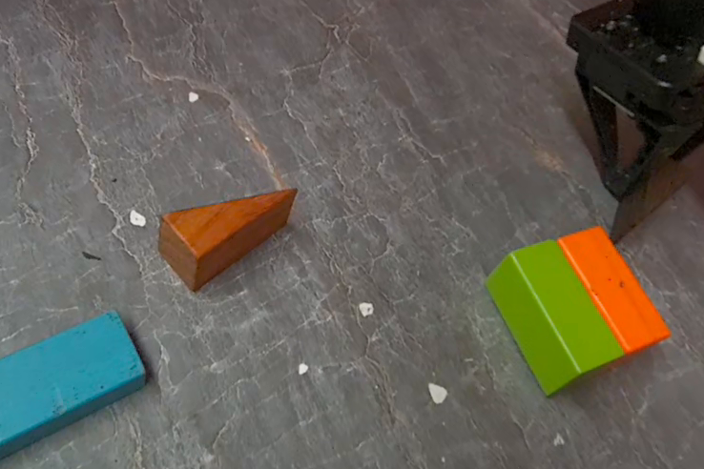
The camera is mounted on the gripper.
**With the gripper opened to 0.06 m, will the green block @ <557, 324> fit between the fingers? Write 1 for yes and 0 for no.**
1

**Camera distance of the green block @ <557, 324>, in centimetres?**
29 cm.

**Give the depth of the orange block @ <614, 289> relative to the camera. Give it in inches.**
12 in.

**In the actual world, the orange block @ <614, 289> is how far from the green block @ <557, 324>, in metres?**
0.04 m.

